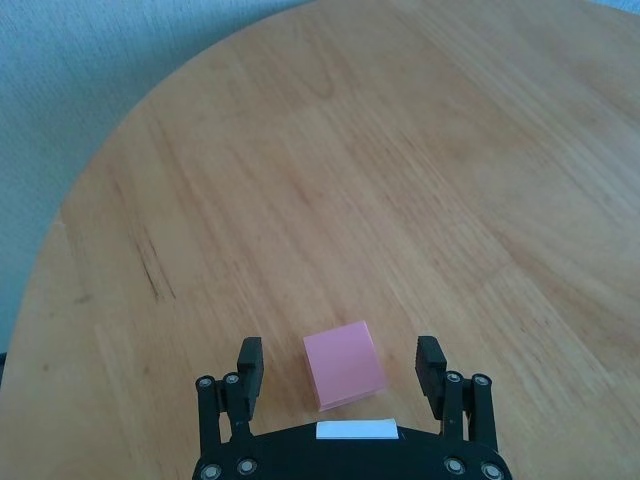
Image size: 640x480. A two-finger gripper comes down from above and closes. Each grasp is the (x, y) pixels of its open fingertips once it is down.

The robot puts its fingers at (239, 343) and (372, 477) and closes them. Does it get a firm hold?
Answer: No

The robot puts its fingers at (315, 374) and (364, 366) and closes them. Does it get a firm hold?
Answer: No

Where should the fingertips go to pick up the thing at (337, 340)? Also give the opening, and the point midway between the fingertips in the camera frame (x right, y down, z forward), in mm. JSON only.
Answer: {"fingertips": [[287, 385], [389, 356]], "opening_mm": 53, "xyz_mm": [12, 62, 192]}

